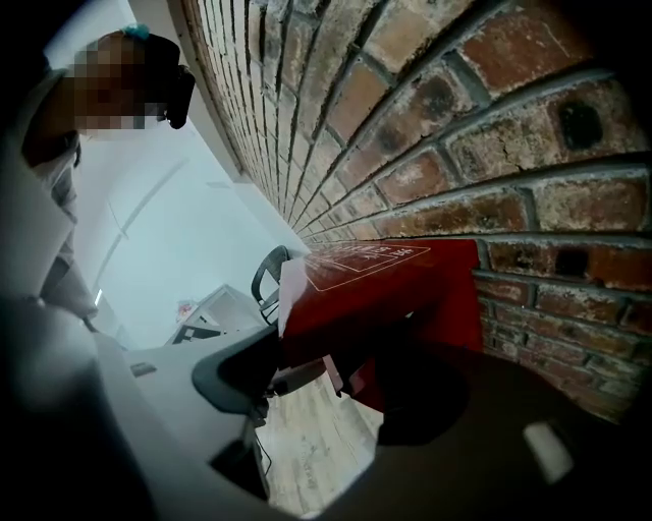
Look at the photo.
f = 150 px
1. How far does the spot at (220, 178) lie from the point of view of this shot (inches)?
50.7 in
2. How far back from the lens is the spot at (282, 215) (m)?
1.243 m
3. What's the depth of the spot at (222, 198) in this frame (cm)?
131.5 cm
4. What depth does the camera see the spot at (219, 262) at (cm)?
136.4 cm
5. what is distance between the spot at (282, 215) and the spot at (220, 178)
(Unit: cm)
83.4 cm
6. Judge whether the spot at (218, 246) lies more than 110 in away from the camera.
no
